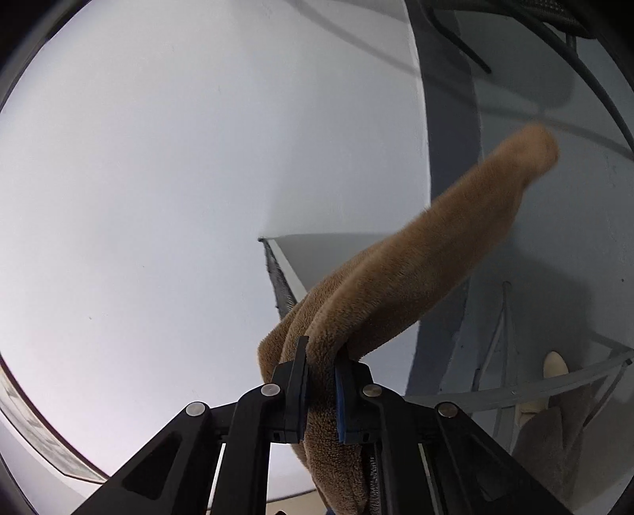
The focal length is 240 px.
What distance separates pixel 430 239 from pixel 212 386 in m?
0.608

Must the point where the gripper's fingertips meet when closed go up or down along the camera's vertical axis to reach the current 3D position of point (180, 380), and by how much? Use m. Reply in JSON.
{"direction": "down", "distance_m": 0.229}

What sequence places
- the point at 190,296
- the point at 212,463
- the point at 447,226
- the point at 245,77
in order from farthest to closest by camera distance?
the point at 190,296
the point at 245,77
the point at 447,226
the point at 212,463

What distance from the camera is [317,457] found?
0.250ft

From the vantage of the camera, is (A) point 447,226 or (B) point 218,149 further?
(B) point 218,149

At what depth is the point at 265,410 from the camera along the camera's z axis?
0.203 ft

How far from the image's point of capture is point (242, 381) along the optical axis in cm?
53.9

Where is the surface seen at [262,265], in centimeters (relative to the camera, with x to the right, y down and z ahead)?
(-10.6, -1.1, 44.4)

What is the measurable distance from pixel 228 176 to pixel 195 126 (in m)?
0.105

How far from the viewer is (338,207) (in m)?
0.435

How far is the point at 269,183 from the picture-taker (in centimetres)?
38.5

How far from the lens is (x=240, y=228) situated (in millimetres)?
403

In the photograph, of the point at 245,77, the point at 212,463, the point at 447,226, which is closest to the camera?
the point at 212,463

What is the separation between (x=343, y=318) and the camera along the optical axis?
8.9 centimetres

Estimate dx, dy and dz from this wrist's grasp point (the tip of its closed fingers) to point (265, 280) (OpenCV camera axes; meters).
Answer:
(-0.104, -0.019, 0.330)

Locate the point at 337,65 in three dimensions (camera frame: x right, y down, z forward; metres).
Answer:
(0.031, -0.365, 0.319)

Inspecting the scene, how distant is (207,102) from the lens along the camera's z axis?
0.291 metres

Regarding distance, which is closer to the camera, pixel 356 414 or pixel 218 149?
pixel 356 414

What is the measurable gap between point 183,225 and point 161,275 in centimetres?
10.6

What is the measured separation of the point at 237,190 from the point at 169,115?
184 millimetres

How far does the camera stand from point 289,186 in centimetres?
39.8

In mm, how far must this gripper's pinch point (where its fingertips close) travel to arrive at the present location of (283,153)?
339

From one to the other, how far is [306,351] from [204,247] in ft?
1.216

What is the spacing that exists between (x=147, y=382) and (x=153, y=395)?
51 mm

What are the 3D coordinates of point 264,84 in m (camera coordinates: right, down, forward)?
(-0.089, -0.303, 0.306)

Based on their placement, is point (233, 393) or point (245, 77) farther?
point (233, 393)

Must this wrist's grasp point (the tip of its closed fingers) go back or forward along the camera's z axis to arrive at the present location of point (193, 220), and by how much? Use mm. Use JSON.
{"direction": "forward", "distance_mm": 241}
